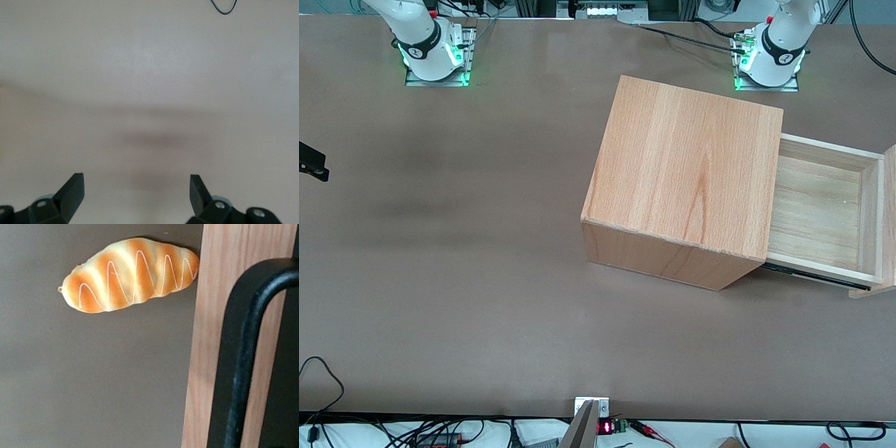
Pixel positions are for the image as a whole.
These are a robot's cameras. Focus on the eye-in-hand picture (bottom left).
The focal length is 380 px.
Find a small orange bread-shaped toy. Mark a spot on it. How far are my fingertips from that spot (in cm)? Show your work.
Where the fingertips would meet: at (151, 437), depth ≈ 16.3 cm
Small orange bread-shaped toy: at (128, 275), depth ≈ 34.1 cm
Forward = object depth - fingertip depth = 34.1 - 16.3 = 17.8 cm
Right of the fingertips ≈ -3.4 cm
Down from the fingertips ≈ -8.9 cm
Straight-line distance = sqrt(forward^2 + right^2 + down^2) = sqrt(17.8^2 + (-3.4)^2 + (-8.9)^2) = 20.2 cm
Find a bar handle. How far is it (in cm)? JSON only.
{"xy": [230, 398], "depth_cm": 13.0}
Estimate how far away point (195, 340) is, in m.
0.22
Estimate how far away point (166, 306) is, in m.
0.41
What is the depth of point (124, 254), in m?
0.34
